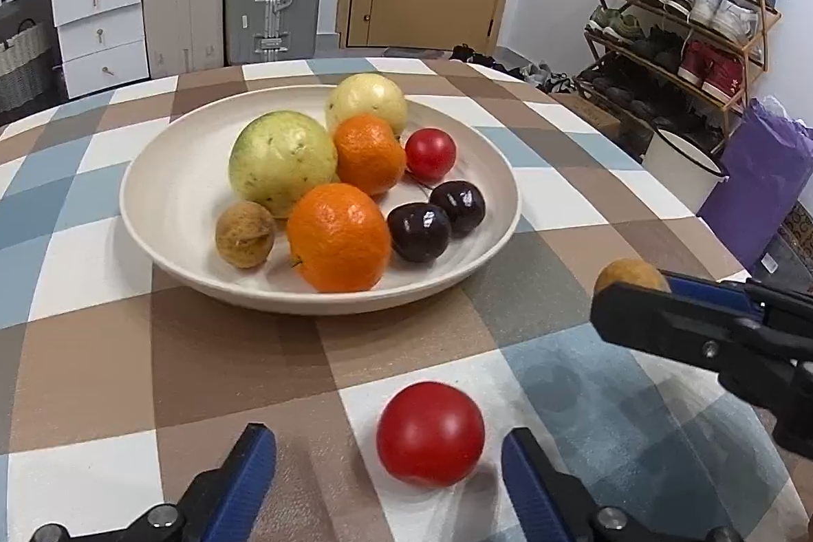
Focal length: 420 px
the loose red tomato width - 36 mm
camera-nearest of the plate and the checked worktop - the checked worktop
